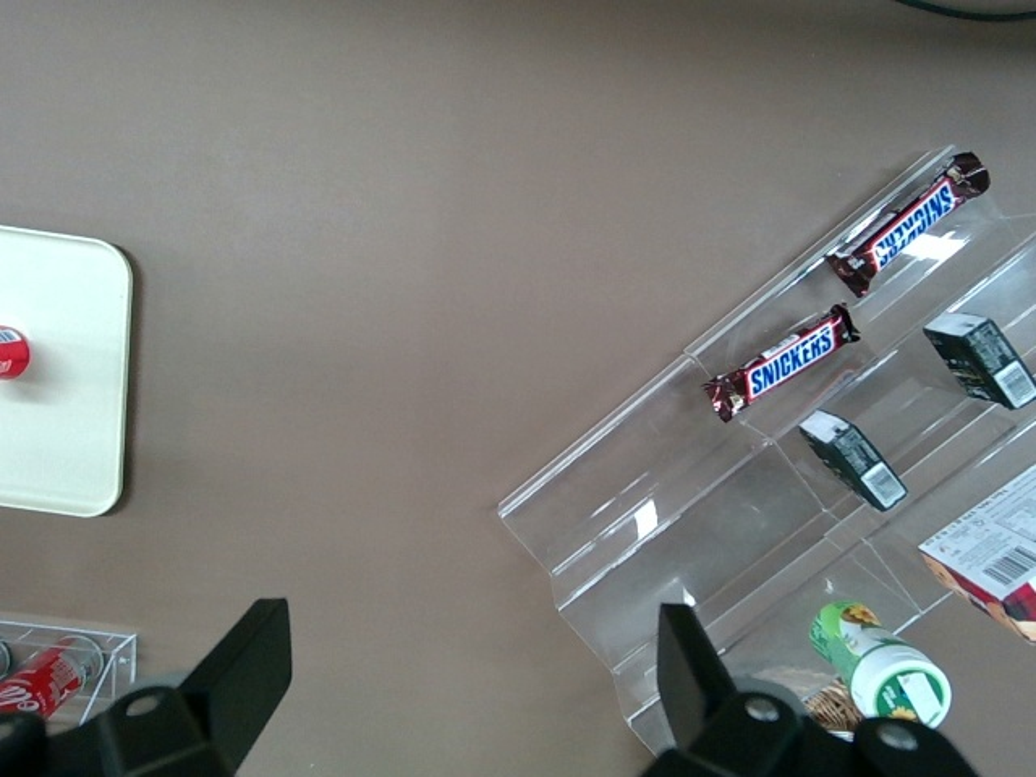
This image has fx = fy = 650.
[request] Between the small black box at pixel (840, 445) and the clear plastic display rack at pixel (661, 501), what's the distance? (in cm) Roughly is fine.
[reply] 18 cm
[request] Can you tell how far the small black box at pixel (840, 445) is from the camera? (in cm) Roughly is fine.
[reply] 47 cm
